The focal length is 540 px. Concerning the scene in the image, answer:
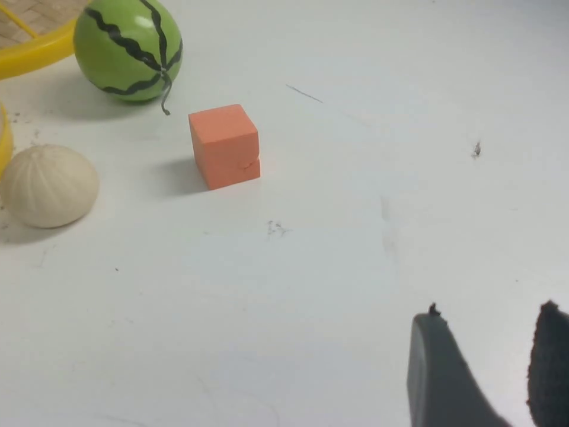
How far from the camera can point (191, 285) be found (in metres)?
0.277

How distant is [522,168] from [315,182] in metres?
0.132

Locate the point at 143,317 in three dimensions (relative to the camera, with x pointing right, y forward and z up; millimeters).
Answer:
(-69, 262, -51)

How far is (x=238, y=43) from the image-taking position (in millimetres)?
490

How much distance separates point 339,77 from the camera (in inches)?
17.32

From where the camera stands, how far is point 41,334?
0.255 m

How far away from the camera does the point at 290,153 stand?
14.23 inches

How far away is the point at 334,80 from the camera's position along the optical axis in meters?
0.437

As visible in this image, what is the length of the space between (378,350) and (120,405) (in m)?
0.116

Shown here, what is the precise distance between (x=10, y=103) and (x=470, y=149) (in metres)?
0.342

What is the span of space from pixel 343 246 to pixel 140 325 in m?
0.115

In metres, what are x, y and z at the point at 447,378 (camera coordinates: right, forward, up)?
(0.026, 0.088, -0.027)

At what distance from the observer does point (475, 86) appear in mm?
424

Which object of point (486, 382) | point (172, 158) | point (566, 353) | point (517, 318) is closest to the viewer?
point (566, 353)

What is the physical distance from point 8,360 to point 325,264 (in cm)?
15.9

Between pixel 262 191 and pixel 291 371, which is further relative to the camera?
pixel 262 191

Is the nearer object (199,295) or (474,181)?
(199,295)

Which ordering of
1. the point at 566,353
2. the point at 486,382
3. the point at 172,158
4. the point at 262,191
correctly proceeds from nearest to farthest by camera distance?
the point at 566,353 < the point at 486,382 < the point at 262,191 < the point at 172,158

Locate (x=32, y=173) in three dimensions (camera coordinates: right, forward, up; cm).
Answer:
(-13.4, 28.7, 2.1)

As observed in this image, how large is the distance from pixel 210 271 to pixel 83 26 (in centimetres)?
19.7

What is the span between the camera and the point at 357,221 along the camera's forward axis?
31.1 cm

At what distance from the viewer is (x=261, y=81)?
43.7cm

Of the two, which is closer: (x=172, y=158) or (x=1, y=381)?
(x=1, y=381)
